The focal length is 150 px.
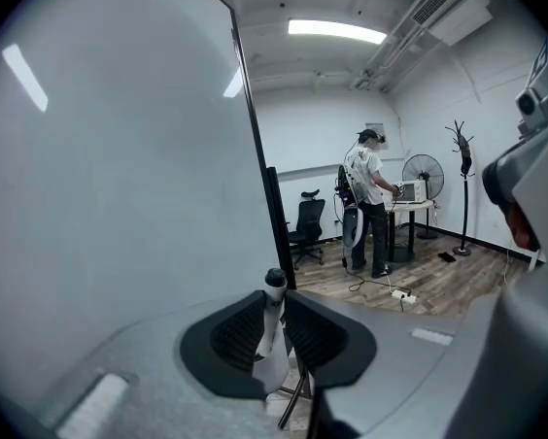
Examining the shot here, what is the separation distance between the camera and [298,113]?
93.76 inches

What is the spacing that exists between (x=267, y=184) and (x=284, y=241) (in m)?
0.130

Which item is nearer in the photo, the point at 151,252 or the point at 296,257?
the point at 151,252

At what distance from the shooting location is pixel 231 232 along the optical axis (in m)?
0.198

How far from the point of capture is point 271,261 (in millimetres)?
286

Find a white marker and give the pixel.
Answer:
(268, 328)

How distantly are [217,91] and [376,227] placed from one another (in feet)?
5.945

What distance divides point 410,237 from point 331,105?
8.987ft

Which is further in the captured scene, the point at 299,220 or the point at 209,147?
the point at 299,220

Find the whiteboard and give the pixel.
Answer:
(109, 187)

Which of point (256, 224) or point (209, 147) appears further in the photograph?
point (256, 224)

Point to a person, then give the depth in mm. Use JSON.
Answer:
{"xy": [366, 212], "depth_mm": 1499}

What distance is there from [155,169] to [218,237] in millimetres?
103

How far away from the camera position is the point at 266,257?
0.893ft

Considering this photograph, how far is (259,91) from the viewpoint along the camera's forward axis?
7.494 feet

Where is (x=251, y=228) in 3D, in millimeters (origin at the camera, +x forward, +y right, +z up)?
(239, -38, -15)

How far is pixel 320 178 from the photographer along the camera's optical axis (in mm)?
2631

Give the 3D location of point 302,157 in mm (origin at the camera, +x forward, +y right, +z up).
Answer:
(2551, 527, 1139)

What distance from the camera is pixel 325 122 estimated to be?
7.929 feet

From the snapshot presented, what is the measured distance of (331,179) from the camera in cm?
263.1
